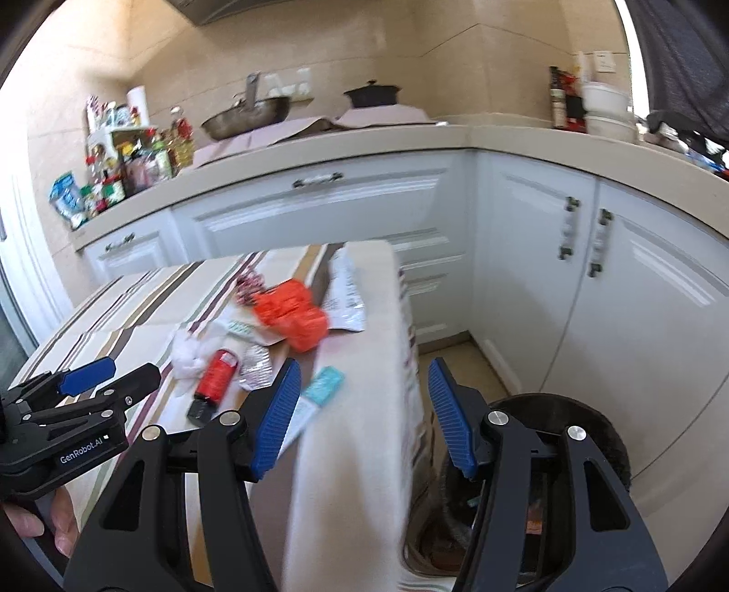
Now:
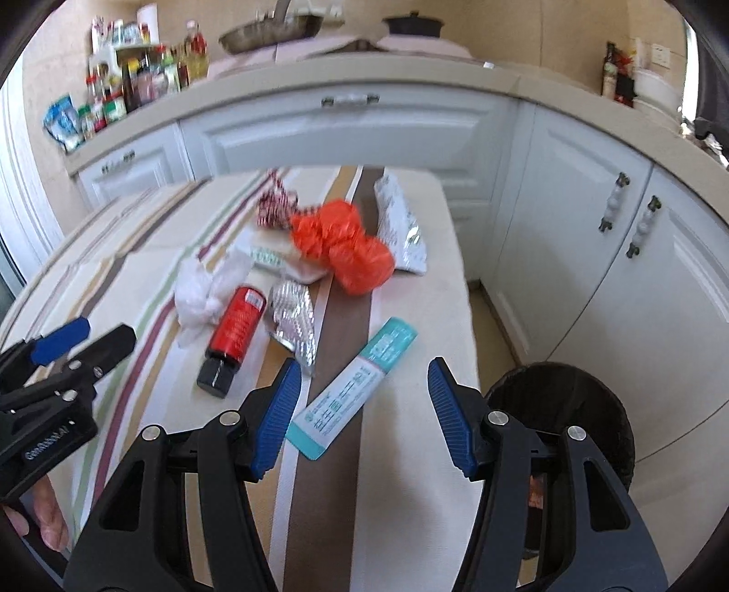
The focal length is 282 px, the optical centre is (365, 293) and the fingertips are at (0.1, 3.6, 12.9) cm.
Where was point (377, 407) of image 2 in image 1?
[313, 434]
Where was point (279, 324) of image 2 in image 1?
[246, 376]
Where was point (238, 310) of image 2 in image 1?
[217, 367]
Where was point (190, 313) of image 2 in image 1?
[183, 369]
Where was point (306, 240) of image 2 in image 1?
[264, 313]
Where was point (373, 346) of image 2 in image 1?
[311, 388]
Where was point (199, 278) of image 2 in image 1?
[190, 344]
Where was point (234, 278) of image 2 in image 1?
[214, 344]
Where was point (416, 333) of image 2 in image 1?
[345, 376]
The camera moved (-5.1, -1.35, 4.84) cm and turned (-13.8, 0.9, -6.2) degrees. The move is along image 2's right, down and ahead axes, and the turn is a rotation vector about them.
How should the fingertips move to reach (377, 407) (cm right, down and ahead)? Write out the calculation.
In image 1: (313, 434)
Lens distortion: too large to triangulate
Depth ≈ 13.7 cm
Right of the camera ≈ 0.6 cm
Down from the camera ≈ 5.9 cm
From the fingertips = (right, down, depth) − fingertips = (0.6, 5.9, 13.7) − (0.1, 3.6, 12.9) = (0.5, 2.3, 0.8) cm
Is that point where the fingertips would close? no
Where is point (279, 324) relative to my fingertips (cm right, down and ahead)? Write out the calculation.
In image 1: (246, 376)
Lens distortion: too large to triangulate
Depth ≈ 16.4 cm
Right of the camera ≈ -5.2 cm
Down from the camera ≈ 1.8 cm
From the fingertips = (right, down, depth) − fingertips = (-5.2, 1.8, 16.4) − (0.1, 3.6, 12.9) = (-5.3, -1.8, 3.5) cm
Is that point where the fingertips would close? no
